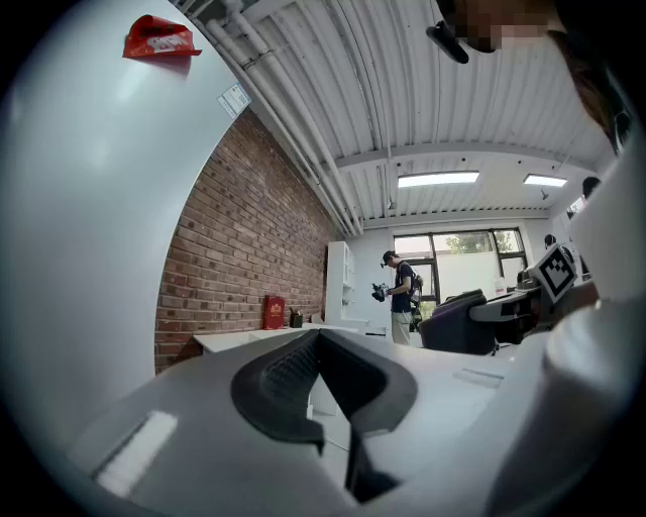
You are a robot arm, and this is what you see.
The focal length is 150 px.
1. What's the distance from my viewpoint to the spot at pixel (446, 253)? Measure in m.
about 3.152 metres
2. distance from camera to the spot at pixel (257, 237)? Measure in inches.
about 45.3 inches
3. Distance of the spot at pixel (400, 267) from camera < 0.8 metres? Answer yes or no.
no
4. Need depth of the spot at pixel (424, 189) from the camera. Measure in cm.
about 247.5 centimetres
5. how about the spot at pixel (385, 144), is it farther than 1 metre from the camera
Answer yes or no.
yes
